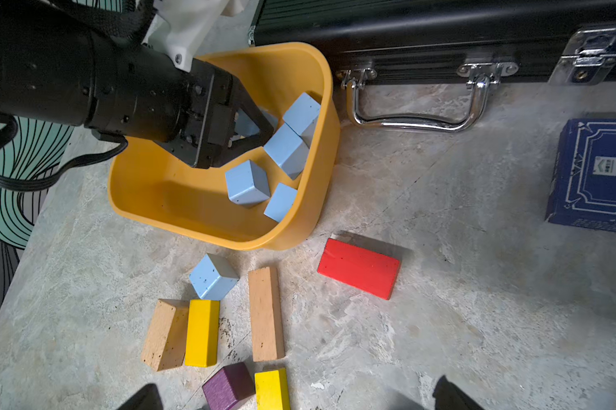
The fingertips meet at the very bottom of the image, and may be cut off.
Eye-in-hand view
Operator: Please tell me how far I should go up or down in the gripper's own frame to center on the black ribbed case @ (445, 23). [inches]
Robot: Up: 5.0 in
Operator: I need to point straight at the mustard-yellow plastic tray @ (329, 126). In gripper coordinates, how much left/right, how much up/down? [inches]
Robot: Right: 1.1 in and up: 2.6 in
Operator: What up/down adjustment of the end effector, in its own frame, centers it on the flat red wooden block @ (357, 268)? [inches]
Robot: Down: 1.0 in
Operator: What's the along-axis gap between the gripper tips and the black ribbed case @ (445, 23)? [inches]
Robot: 6.3 in
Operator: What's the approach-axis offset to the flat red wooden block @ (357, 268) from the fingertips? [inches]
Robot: 4.8 in
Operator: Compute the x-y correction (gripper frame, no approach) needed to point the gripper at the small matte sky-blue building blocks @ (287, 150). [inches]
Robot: Left: 0.2 in and up: 1.8 in
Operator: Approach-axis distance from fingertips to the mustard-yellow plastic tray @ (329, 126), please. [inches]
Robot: 6.4 in
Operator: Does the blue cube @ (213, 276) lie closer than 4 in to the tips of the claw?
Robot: No
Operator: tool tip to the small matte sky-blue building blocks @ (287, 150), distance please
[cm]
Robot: 19.6 cm
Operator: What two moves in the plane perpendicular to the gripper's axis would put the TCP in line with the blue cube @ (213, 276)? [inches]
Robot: Left: 2.9 in and down: 2.1 in
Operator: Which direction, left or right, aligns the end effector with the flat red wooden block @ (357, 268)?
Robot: Right
